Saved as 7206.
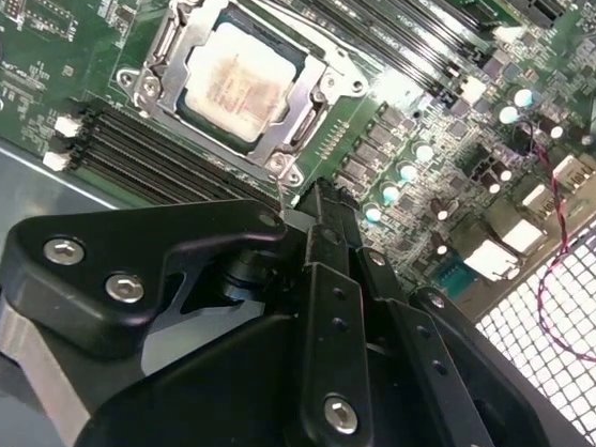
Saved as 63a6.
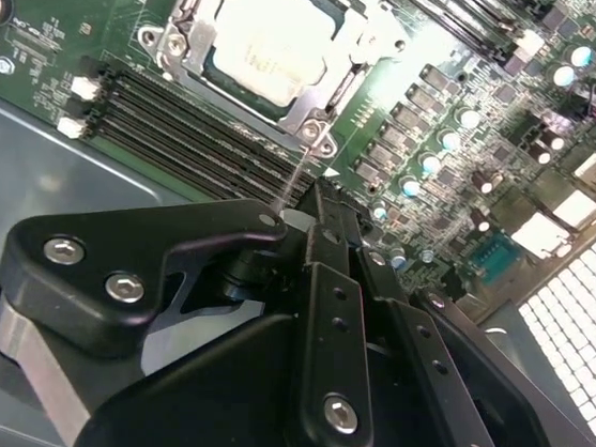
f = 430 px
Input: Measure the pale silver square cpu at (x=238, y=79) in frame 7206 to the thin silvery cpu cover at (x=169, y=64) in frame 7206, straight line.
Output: 32 millimetres
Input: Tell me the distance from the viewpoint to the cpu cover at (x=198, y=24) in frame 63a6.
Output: 176 millimetres
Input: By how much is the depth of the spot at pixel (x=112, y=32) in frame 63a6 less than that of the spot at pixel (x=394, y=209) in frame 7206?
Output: 46 millimetres
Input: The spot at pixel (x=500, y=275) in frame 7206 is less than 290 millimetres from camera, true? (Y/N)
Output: Y
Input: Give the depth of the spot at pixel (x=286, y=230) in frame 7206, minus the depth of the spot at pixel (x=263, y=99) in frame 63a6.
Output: -79 millimetres
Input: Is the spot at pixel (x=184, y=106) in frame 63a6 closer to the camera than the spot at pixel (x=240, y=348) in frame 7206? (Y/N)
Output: N
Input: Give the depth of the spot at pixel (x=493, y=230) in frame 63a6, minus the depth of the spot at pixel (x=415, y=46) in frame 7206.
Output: 39 millimetres
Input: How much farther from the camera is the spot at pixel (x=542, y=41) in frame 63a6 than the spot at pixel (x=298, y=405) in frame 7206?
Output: 104 millimetres
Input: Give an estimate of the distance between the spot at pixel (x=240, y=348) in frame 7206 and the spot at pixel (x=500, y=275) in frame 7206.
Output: 180 millimetres
